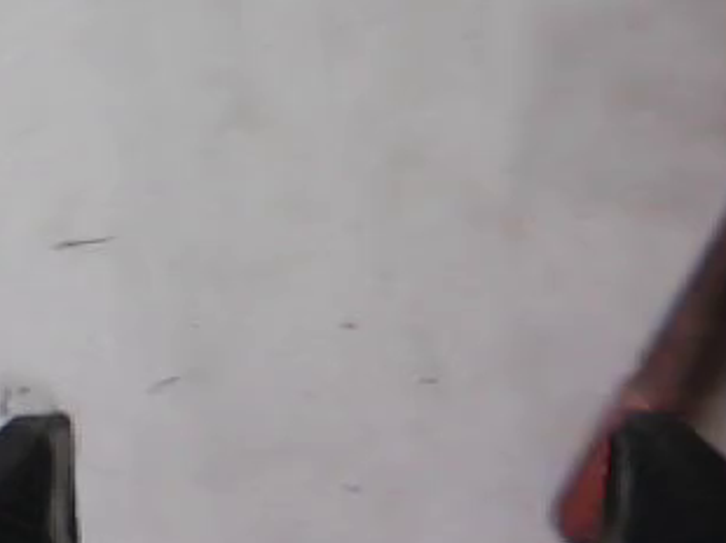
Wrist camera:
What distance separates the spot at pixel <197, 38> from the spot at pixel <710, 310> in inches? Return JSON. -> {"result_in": 4.4}
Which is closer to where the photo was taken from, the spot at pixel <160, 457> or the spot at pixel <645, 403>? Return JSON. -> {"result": "spot at pixel <645, 403>"}
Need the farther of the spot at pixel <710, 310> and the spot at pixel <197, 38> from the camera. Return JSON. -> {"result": "spot at pixel <197, 38>"}
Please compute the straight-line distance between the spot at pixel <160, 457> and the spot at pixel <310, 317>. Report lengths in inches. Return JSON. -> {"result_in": 2.2}
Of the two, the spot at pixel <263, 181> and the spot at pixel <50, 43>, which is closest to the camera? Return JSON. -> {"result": "spot at pixel <263, 181>"}
